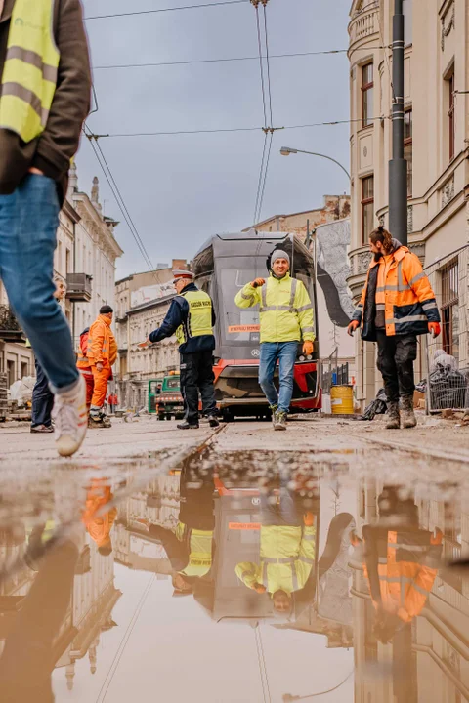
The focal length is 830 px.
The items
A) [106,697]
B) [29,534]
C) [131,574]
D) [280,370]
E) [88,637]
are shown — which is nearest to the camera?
[106,697]

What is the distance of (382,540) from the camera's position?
6.15 feet

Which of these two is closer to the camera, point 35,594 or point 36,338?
point 35,594

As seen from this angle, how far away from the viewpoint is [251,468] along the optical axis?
382 cm

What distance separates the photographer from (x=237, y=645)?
3.82 ft

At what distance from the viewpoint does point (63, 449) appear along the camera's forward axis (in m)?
3.51

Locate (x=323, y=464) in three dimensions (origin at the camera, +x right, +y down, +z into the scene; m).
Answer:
(0.43, 0.54, 3.99)

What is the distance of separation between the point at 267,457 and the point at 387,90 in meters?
22.5

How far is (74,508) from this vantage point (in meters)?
2.46

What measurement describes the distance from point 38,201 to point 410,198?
19.7m

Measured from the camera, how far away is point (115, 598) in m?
1.42

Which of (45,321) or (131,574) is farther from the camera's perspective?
(45,321)

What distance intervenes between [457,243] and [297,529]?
15.5 m

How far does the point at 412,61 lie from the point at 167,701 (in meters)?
23.6

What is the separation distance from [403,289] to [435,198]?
1182 cm

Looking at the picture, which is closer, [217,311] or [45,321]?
[45,321]

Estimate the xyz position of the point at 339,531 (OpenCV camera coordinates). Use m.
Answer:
(0.26, 0.44, 2.04)

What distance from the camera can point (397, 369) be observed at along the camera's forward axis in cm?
870

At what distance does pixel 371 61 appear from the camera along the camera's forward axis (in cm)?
2920

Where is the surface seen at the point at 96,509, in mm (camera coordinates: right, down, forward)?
(-410, 468, 2457)

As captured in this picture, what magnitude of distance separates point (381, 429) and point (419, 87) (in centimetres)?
1576

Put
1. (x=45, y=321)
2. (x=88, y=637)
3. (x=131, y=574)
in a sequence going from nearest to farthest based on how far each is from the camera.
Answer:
(x=88, y=637) < (x=131, y=574) < (x=45, y=321)

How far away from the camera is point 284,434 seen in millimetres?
7680
